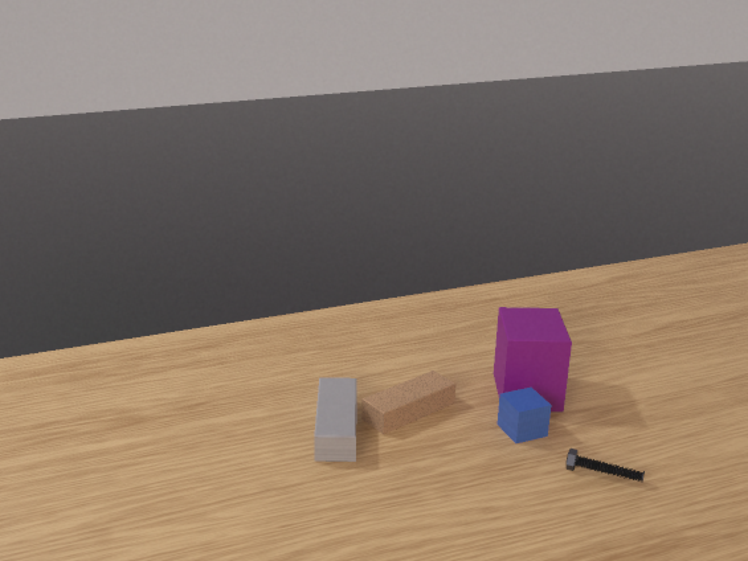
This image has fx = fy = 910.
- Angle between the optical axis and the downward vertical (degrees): 66 degrees
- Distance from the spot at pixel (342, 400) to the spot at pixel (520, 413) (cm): 15.5 cm
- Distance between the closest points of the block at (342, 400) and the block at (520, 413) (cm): 12.6 cm
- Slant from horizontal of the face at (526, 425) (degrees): 90 degrees
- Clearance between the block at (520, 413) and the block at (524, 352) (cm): 1.0 cm
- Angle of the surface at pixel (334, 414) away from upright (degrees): 90 degrees
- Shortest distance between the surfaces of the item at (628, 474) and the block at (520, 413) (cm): 3.8 cm
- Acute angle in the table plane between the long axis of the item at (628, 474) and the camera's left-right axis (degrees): 23 degrees
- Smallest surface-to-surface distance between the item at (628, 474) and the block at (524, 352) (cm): 7.5 cm
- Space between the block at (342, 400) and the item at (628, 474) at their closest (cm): 17.3 cm
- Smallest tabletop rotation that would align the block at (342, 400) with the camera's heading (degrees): 1 degree
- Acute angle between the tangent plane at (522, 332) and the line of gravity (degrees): 89 degrees
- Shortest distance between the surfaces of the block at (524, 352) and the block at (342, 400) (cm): 13.3 cm
